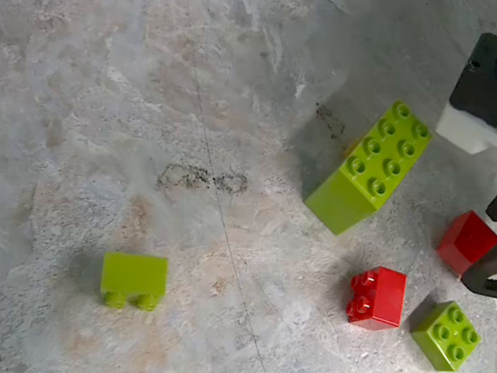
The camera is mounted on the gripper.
Considering the gripper fingers open to 0.9 inches, is the small lime brick at column 443, row 335 too wide to fit between them?
a. No
b. Yes
Answer: b
The spot occupied by the small red studded plastic brick at column 378, row 288 is where the small lime brick at column 443, row 335 needs to end up; what move in the camera's left/right, up/down and forward/back directions gets it there?
a. left by 1.9 inches, up by 1.2 inches and back by 0.9 inches
b. left by 1.9 inches, down by 1.2 inches and back by 0.9 inches
c. right by 1.9 inches, up by 1.2 inches and back by 0.9 inches
d. right by 1.9 inches, down by 1.2 inches and back by 0.9 inches
Answer: a
